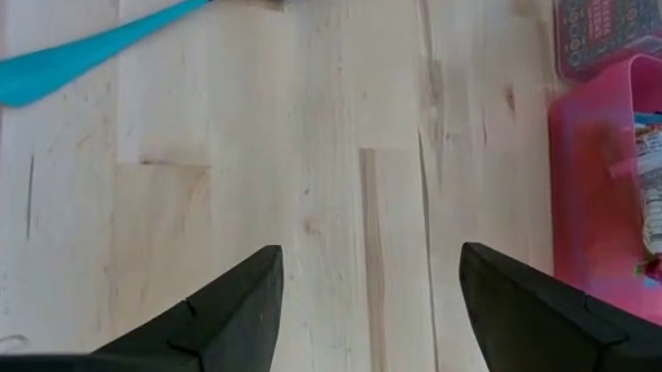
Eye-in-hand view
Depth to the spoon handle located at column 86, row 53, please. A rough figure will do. Approximately 0.21 metres.
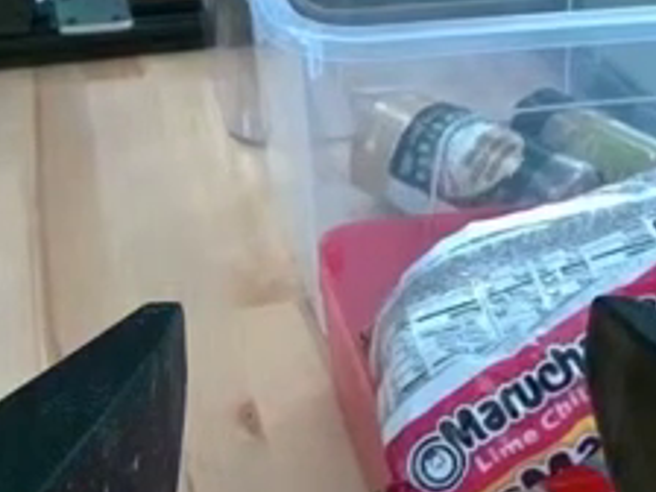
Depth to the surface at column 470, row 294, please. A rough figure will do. Approximately 0.27 metres.
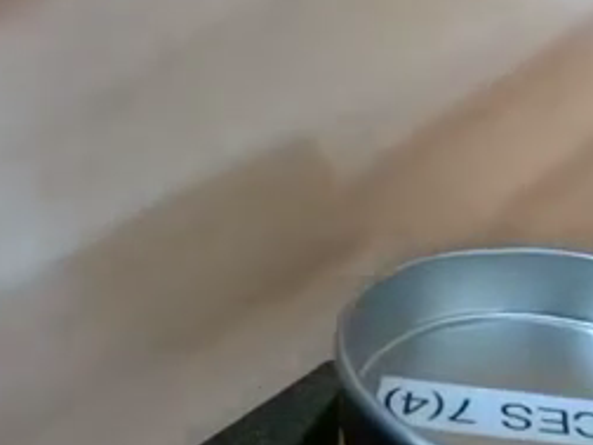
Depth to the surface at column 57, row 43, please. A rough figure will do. Approximately 0.09 metres.
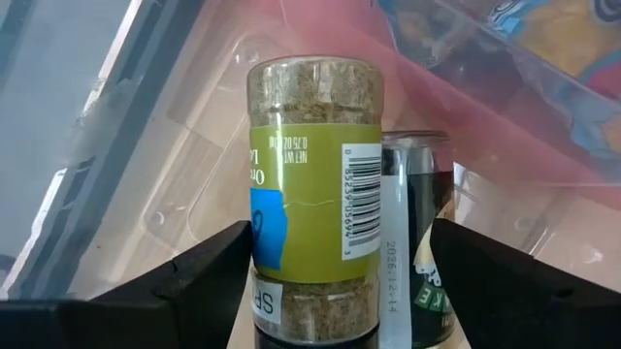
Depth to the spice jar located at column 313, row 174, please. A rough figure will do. Approximately 0.09 metres.
